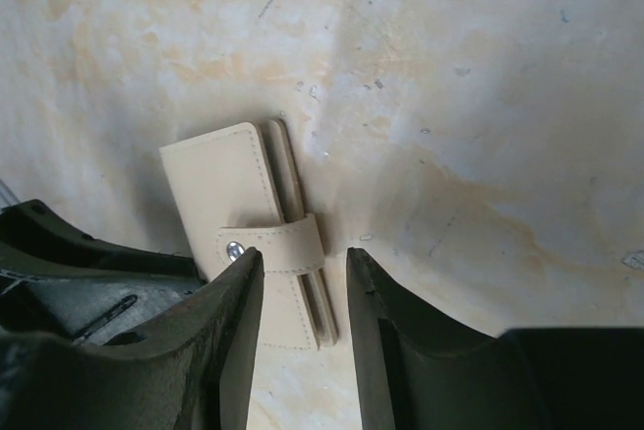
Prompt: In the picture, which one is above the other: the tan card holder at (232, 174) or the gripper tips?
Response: the tan card holder at (232, 174)

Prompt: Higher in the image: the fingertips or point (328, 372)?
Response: the fingertips

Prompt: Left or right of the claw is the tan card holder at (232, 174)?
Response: left

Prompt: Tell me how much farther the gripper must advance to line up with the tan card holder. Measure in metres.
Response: 0.044 m

